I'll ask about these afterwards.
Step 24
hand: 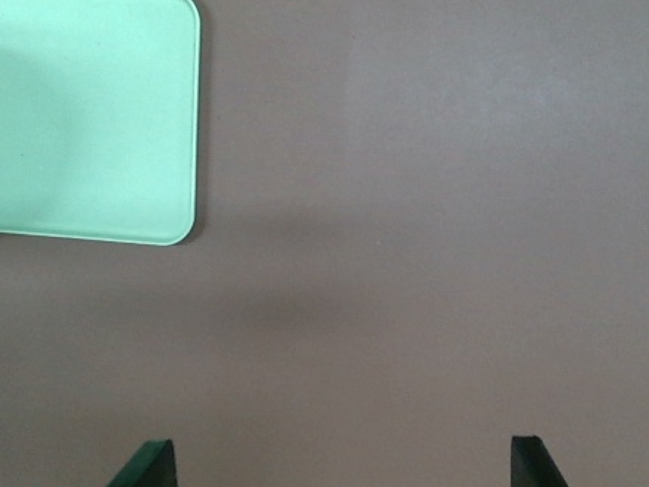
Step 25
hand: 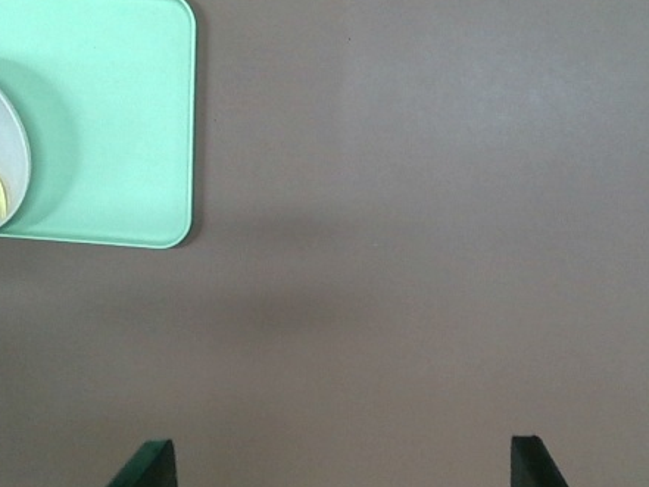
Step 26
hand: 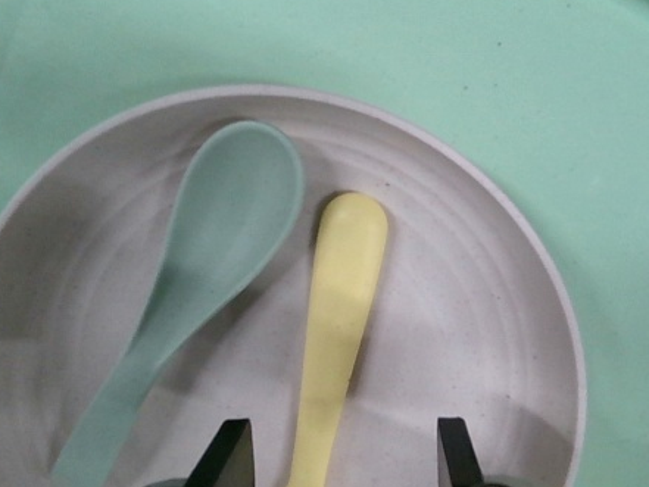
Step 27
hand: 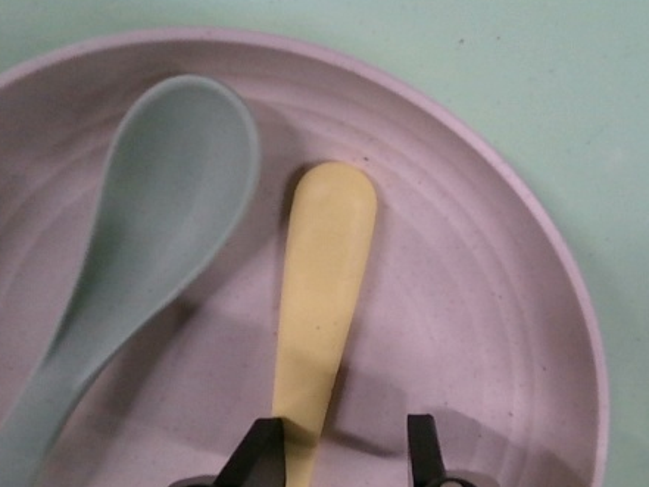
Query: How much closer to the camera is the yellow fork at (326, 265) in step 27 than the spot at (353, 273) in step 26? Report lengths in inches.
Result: 1.3
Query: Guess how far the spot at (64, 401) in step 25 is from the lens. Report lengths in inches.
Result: 27.2
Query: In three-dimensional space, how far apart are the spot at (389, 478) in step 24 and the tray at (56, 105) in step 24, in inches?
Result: 21.7
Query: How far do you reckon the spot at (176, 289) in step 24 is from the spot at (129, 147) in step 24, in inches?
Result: 6.3
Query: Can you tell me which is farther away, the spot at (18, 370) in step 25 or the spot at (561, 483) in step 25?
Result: spot at (18, 370) in step 25
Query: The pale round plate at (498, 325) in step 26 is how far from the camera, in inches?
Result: 7.5
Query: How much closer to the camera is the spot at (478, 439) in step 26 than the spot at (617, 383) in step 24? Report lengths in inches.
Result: 16.1
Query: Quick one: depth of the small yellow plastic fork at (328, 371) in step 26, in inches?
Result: 7.5
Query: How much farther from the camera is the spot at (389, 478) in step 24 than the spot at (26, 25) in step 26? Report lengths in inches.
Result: 18.4
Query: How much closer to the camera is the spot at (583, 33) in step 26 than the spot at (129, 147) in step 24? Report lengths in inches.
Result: 17.8
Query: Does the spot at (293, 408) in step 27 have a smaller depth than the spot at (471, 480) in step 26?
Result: no
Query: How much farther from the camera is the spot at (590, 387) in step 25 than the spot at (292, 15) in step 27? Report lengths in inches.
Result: 18.1
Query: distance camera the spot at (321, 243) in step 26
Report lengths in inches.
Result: 7.3
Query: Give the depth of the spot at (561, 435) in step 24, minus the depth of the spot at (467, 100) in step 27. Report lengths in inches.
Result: 18.7
